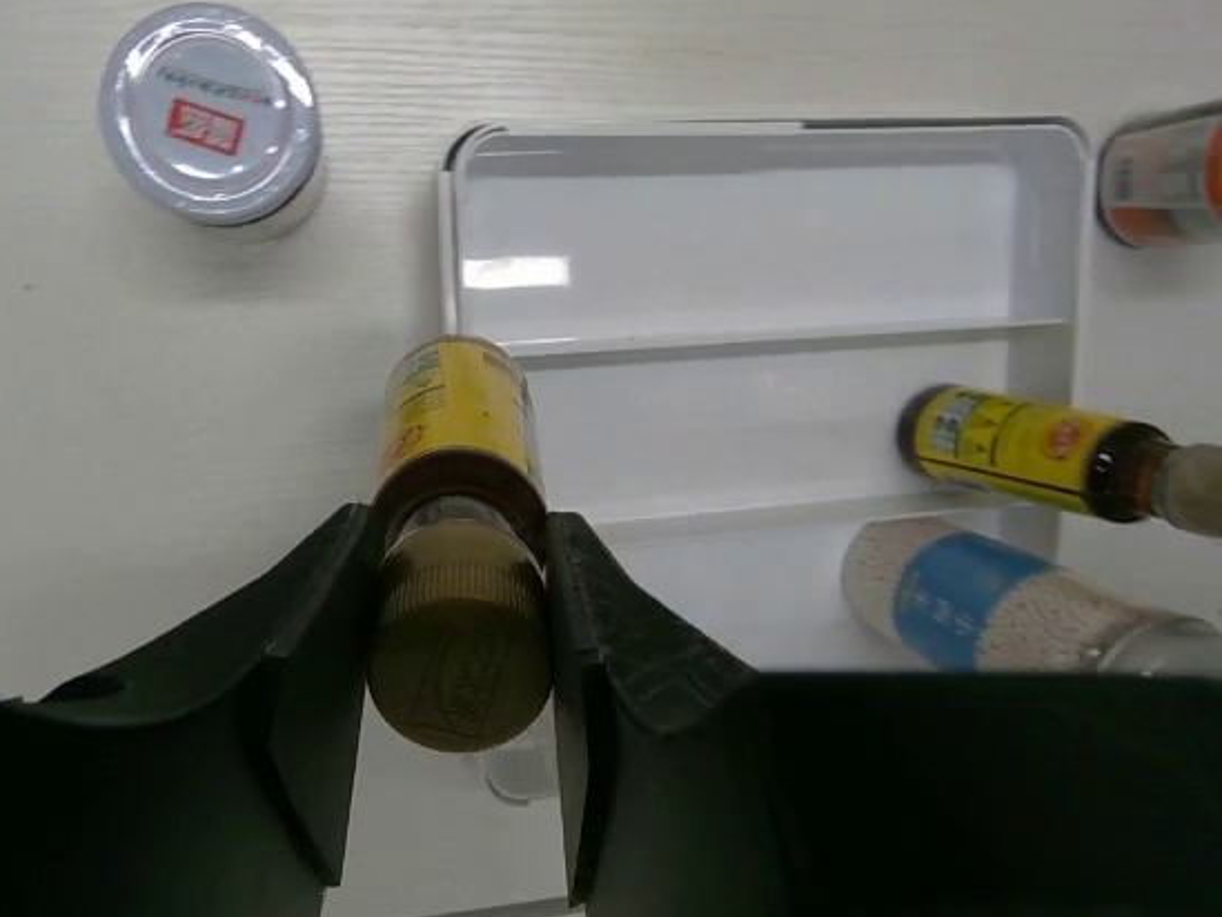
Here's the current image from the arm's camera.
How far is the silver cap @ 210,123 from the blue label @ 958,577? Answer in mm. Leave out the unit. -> 316
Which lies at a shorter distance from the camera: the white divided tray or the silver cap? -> silver cap
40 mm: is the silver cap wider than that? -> yes
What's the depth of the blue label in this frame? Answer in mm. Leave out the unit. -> 341
